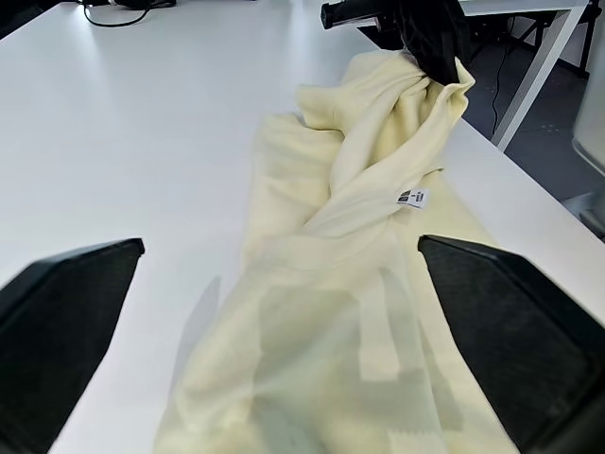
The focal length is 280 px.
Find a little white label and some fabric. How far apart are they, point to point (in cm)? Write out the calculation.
Little white label: pixel (417, 198), depth: about 16.3 cm
Fabric: pixel (328, 355), depth: about 13.5 cm
Difference across the image: about 9.5 cm
Depth difference = 16.3 - 13.5 = 2.8 cm
Total distance = sqrt(difference across the image^2 + depth difference^2) = sqrt(9.5^2 + 2.8^2) = 9.9 cm
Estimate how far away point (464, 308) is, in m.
0.076
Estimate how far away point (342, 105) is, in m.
0.249
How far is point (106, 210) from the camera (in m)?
0.225
